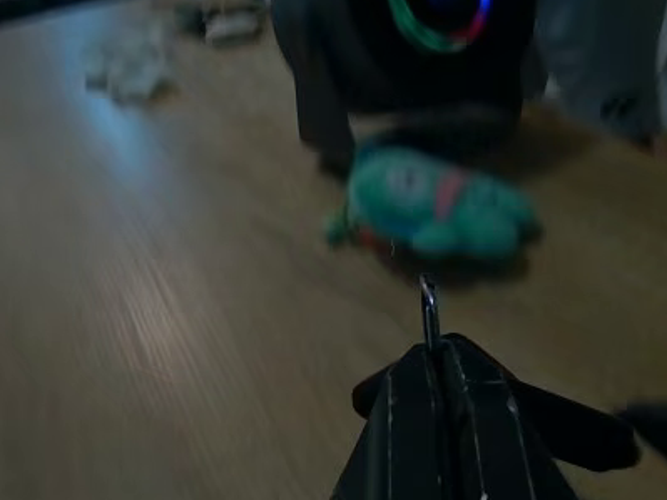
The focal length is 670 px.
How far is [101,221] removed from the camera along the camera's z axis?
18.23 inches

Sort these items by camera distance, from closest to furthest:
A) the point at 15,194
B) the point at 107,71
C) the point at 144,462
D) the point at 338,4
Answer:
1. the point at 144,462
2. the point at 338,4
3. the point at 15,194
4. the point at 107,71

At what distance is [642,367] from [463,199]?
124mm

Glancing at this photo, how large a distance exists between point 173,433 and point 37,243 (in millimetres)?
222

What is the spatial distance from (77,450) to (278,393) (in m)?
0.085

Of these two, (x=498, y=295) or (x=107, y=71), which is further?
(x=107, y=71)

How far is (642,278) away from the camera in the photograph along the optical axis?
0.315 metres

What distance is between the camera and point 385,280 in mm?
350

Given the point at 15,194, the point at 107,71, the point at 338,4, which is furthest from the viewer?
the point at 107,71

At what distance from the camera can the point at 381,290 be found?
1.125 feet

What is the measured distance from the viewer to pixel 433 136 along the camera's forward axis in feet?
1.495

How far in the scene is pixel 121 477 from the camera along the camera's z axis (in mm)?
268

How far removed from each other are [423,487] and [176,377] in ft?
0.852

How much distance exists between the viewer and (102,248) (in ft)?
1.413

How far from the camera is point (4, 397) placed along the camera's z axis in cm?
32.3

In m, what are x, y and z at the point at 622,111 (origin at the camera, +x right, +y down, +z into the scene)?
(0.411, -0.197, 0.941)

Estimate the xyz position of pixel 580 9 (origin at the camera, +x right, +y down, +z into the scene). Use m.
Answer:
(0.341, -0.331, 0.922)

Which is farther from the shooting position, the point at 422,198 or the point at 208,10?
the point at 208,10

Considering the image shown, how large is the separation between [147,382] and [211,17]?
2.074 ft

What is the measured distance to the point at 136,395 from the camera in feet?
1.014

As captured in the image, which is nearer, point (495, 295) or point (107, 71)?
point (495, 295)

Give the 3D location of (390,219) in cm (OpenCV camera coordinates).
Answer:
(3.0, -1.5, 34.6)
